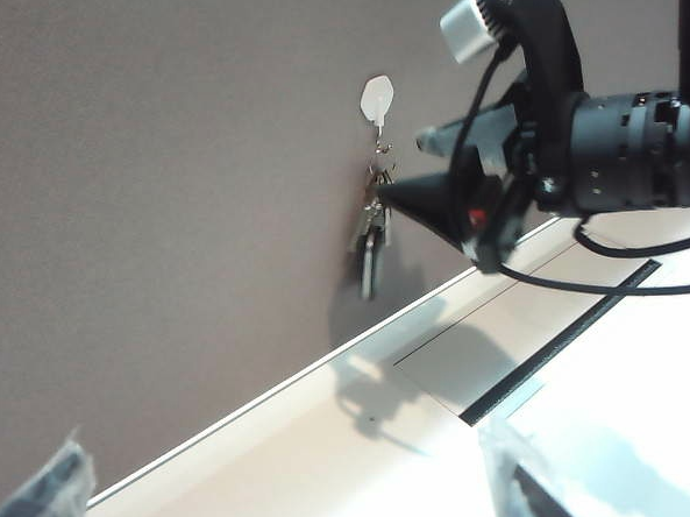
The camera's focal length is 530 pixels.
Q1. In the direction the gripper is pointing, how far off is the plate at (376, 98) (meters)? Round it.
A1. 0.32 meters.

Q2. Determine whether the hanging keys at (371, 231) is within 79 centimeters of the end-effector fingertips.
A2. Yes.

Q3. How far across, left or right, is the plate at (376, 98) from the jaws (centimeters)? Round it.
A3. About 3 centimeters right.

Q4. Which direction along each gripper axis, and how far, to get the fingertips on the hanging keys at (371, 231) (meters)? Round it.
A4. Move 0.03 meters right, 0.11 meters down and 0.33 meters forward.

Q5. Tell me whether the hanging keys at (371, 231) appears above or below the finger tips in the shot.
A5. The hanging keys at (371, 231) appears above the finger tips in the shot.

